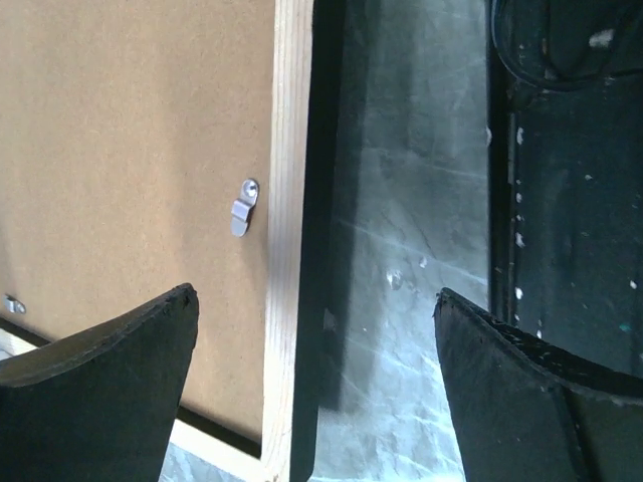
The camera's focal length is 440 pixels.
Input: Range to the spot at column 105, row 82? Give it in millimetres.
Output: 218 mm
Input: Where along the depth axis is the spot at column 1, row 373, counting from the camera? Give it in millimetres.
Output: 76 mm
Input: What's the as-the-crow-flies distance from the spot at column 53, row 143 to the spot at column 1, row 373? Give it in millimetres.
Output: 208 mm
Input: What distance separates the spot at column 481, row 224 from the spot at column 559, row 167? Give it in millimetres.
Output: 34 mm
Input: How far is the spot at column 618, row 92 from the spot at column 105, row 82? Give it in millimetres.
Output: 221 mm
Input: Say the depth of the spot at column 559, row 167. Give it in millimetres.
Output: 150 mm
